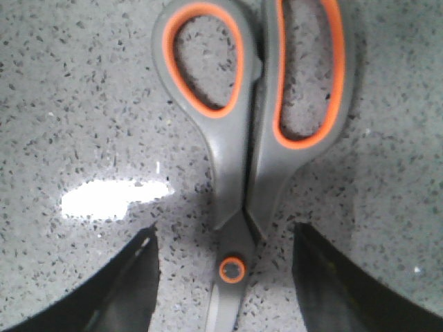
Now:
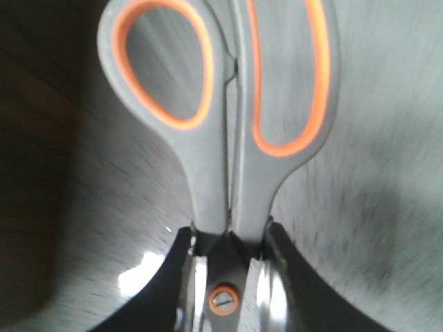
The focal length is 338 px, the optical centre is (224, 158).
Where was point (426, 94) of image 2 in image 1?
out of view
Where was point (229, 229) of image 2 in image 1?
moved
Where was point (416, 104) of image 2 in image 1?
out of view
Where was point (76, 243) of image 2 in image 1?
out of view
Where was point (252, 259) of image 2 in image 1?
on the gripper
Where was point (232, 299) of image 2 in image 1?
moved
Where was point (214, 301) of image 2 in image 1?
moved
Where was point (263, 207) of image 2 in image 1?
moved
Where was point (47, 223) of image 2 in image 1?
out of view
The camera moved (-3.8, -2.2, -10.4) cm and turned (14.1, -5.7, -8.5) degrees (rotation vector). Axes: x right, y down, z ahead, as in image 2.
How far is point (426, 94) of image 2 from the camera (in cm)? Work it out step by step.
Same point in image 1: out of view, so can't triangulate
Depth ≈ 24.4 cm
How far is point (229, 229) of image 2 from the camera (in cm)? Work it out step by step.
Same point in image 1: it moved, so can't triangulate
Depth ≈ 11.8 cm
